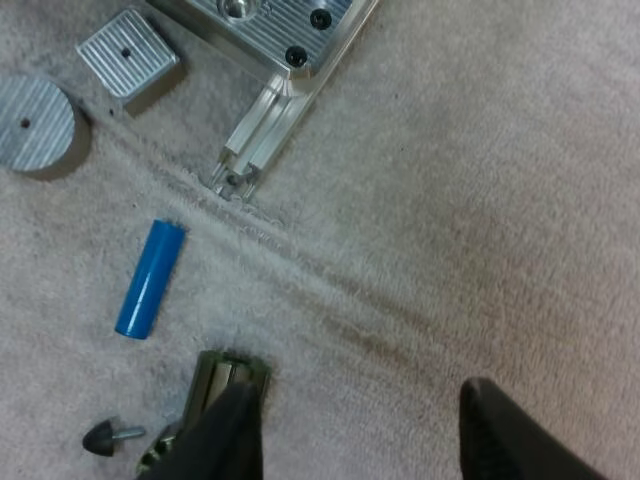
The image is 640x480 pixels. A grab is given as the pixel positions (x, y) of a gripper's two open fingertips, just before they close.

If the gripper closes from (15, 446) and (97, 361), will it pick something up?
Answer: No

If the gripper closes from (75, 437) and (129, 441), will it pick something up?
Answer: Yes

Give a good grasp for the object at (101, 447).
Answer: [[74, 439], [130, 438]]

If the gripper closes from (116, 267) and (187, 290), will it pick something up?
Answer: Yes

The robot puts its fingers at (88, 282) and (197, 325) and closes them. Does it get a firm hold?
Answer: Yes

